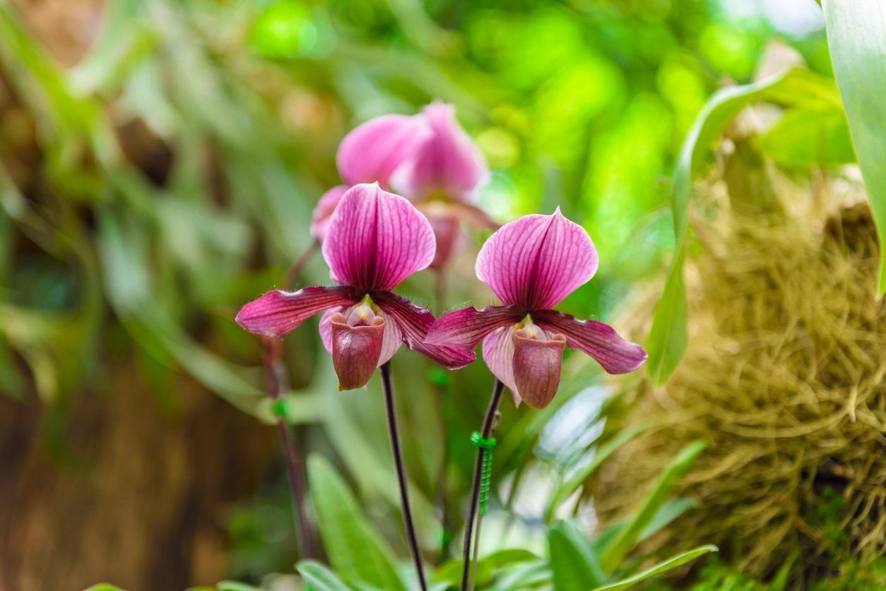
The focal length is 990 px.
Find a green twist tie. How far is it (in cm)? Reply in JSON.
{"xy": [485, 467], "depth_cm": 44.9}
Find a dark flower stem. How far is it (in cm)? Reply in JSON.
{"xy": [283, 428], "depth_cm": 53.2}
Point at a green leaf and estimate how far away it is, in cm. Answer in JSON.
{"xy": [688, 159], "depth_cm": 49.9}
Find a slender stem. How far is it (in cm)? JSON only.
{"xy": [442, 428], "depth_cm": 59.0}
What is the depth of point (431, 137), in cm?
56.8
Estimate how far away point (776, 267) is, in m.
0.59
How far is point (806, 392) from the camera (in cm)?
54.2
